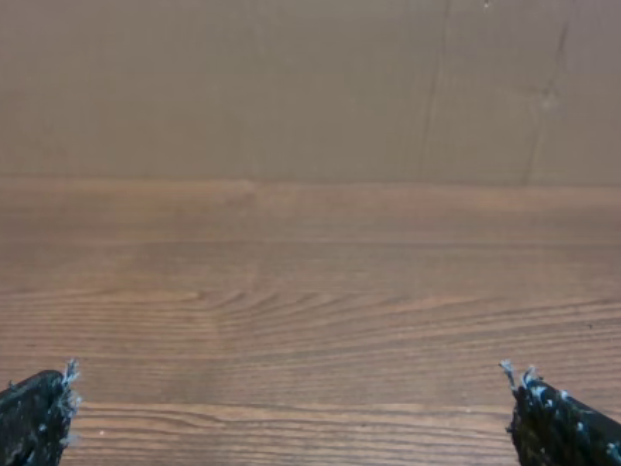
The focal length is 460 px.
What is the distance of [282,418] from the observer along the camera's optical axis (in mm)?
290

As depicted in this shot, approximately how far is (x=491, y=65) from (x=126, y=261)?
48.0cm

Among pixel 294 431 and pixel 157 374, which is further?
pixel 157 374

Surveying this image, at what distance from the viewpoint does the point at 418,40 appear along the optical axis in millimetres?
551

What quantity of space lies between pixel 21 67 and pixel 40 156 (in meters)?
0.115

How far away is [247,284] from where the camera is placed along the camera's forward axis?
0.414 metres

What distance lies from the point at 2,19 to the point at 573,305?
68.9 centimetres

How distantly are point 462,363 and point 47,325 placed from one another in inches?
12.74

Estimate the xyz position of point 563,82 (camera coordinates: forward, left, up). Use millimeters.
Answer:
(575, -314, 186)

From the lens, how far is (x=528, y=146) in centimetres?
61.1

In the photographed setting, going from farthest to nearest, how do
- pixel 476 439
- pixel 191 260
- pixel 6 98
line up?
pixel 6 98, pixel 191 260, pixel 476 439

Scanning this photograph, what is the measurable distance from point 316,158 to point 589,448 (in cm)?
56.1

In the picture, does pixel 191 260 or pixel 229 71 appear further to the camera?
pixel 229 71

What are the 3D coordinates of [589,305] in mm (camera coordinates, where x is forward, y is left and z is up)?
(401, -242, -63)

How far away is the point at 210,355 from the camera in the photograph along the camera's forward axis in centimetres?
33.6

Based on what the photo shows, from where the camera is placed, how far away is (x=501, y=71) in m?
0.568

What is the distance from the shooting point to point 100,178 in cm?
62.0

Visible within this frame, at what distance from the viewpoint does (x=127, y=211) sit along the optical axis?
537 millimetres

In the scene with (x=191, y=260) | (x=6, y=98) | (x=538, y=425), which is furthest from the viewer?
(x=6, y=98)

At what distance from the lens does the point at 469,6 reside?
0.536 m

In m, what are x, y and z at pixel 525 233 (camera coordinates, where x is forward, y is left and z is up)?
(0.511, -0.237, -0.001)

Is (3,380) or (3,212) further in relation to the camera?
(3,212)

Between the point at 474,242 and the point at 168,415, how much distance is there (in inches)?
13.83
